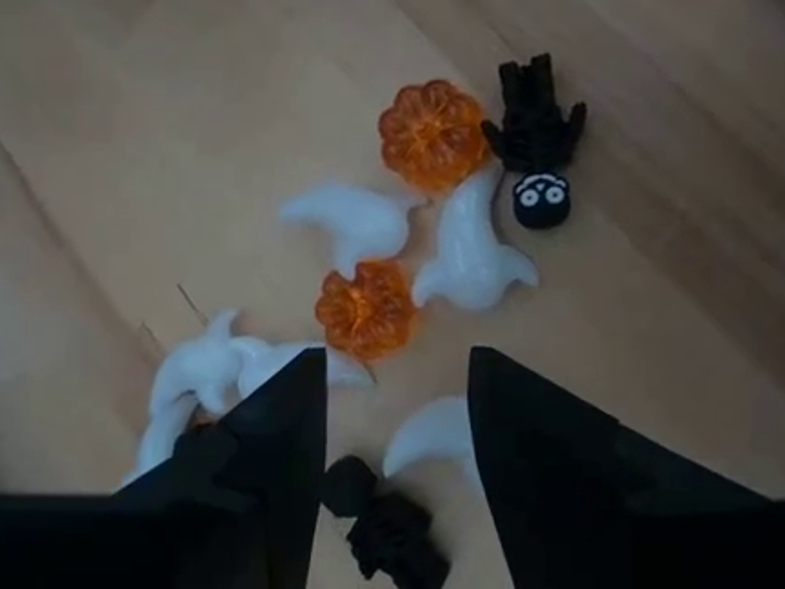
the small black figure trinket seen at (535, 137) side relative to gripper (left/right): right
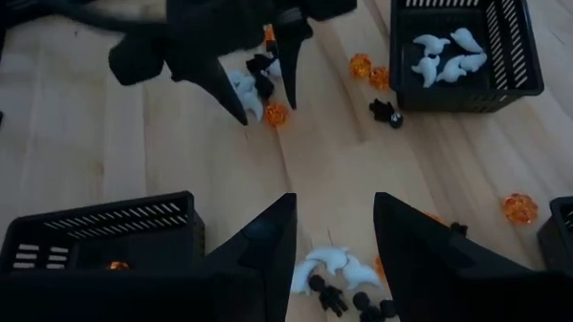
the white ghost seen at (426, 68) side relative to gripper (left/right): right
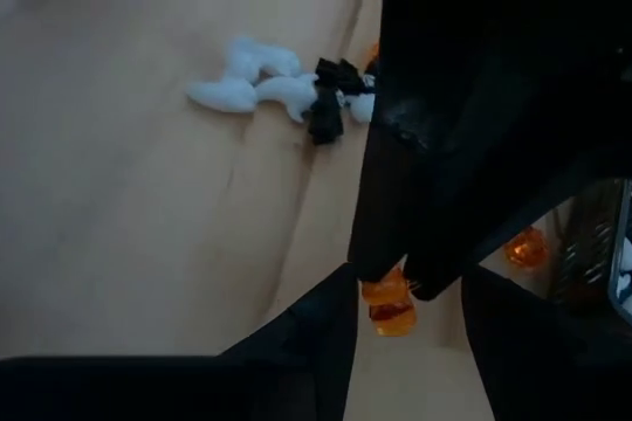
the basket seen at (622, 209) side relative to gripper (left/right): right
